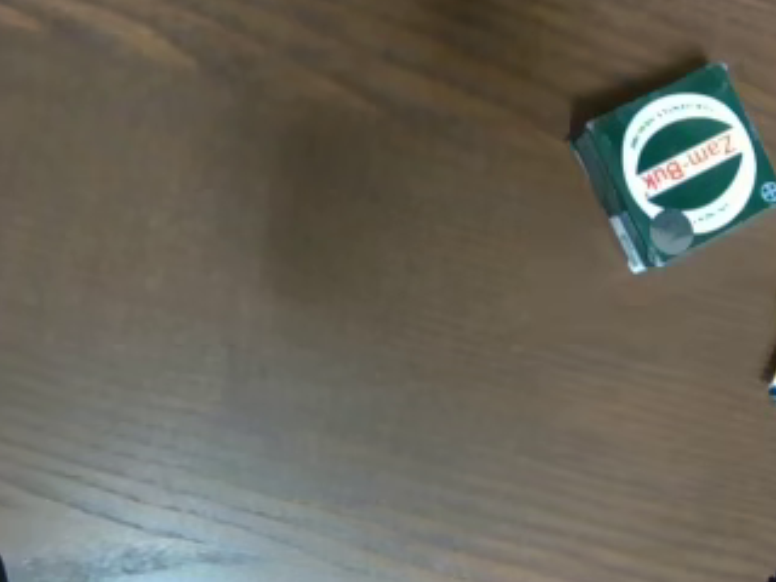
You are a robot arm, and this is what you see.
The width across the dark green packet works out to 6 cm.
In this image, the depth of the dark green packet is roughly 30 cm.
